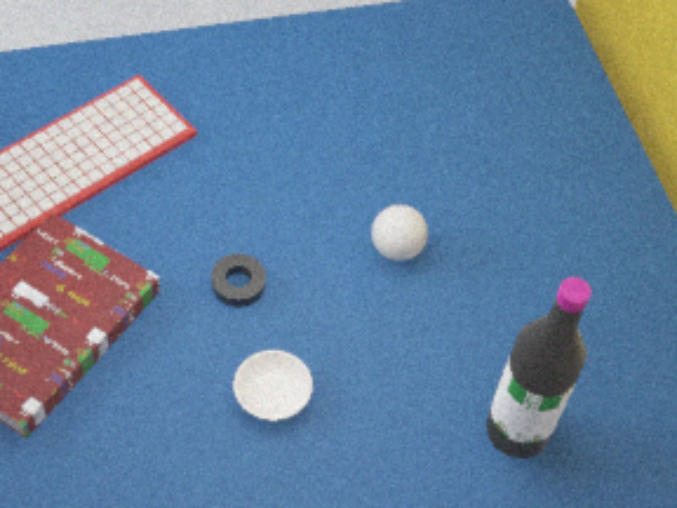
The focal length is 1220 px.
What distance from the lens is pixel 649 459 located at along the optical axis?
143.2cm

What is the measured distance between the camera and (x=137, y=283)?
148.4 centimetres

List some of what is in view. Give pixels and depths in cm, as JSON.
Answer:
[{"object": "bowl", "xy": [273, 384], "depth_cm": 145.0}, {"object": "book", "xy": [36, 323], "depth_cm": 144.3}, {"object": "keyboard", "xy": [50, 172], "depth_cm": 158.9}]

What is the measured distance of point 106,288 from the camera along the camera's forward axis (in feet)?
4.85

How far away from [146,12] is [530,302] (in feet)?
4.66

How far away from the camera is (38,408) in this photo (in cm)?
138.2

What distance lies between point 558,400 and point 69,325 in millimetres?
573

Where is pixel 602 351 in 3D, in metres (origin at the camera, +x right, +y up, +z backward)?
(0.328, -0.121, -1.512)

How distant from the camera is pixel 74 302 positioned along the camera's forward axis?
1463 millimetres

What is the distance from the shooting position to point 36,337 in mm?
1432

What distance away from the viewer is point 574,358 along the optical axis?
1262 millimetres

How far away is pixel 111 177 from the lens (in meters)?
1.59

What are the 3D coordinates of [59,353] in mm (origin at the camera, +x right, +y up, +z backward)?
(-322, -115, -1422)
